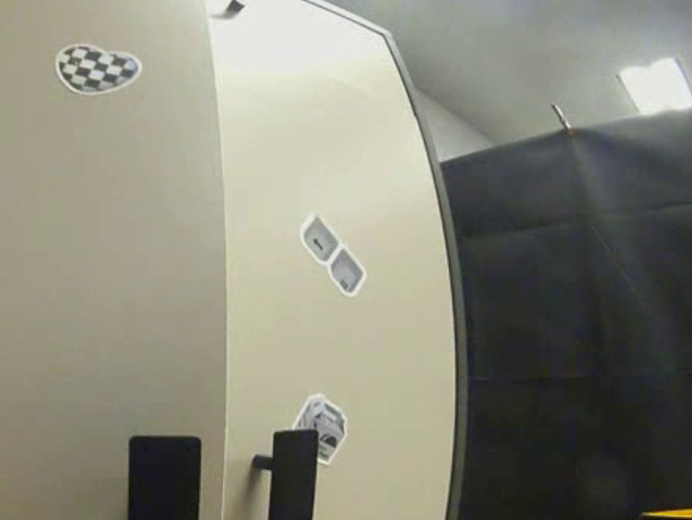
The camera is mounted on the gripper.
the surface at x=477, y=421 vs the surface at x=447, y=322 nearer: the surface at x=447, y=322
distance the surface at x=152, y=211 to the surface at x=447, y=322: 29.9 centimetres
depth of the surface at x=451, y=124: 284.5 centimetres
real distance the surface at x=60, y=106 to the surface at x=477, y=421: 126.5 centimetres
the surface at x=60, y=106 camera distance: 23.1 centimetres
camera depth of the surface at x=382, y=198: 44.9 centimetres
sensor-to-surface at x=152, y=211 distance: 23.2 centimetres
